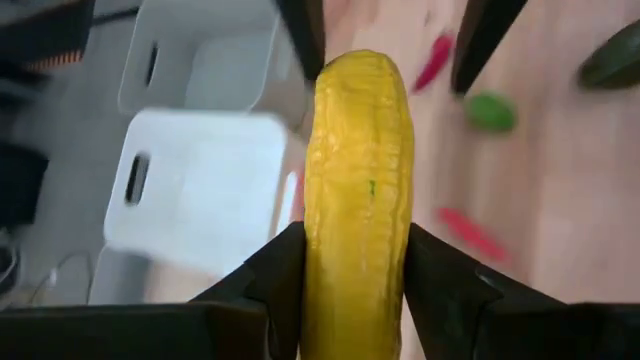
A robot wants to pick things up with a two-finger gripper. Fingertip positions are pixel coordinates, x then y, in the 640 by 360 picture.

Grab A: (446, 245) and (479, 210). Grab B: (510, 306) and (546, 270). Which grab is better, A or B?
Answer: A

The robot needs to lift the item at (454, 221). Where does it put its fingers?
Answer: [[452, 249], [485, 216]]

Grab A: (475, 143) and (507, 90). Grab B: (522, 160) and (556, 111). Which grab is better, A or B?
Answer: A

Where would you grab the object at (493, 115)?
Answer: [[476, 140], [505, 92]]

